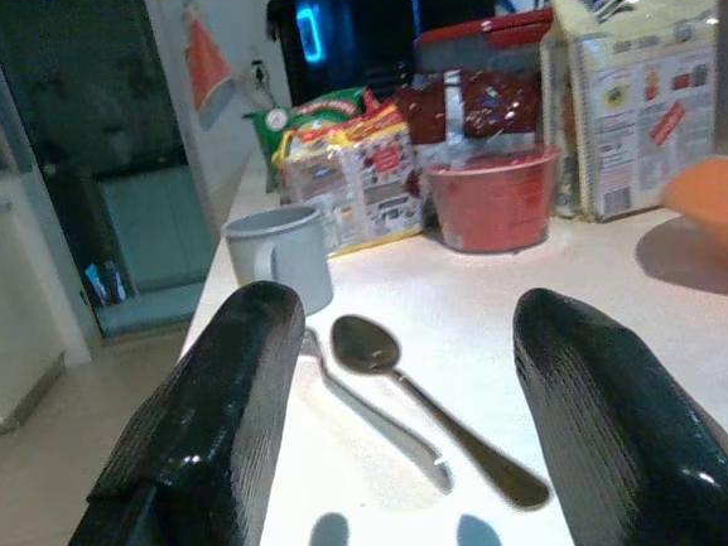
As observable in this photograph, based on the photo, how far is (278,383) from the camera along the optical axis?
0.084 meters

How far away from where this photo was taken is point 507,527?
194mm

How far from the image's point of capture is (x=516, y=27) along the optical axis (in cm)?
56.1

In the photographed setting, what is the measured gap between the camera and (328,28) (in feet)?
2.054

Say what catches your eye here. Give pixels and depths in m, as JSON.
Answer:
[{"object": "colourful snack bag", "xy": [343, 170], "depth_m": 0.516}, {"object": "grey mug", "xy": [280, 254], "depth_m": 0.386}, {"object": "darker red packet", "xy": [488, 102], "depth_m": 0.521}, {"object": "spoon", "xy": [433, 411], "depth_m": 0.265}]

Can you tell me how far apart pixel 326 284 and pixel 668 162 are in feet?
1.143

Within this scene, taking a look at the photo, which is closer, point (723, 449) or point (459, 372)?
point (723, 449)

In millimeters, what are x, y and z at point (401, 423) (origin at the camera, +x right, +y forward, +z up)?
(19, 261, -76)

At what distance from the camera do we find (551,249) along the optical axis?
45.7cm

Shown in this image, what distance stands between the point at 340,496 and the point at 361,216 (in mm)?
349

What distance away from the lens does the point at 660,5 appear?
471 millimetres

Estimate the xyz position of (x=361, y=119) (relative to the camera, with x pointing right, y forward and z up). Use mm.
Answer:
(-3, 548, 166)

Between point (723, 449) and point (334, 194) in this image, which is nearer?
point (723, 449)

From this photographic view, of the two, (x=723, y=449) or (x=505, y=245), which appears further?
(x=505, y=245)

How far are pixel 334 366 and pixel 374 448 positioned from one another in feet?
0.278

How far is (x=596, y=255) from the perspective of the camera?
428 millimetres

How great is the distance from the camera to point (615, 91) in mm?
452

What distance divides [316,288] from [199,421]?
0.351m
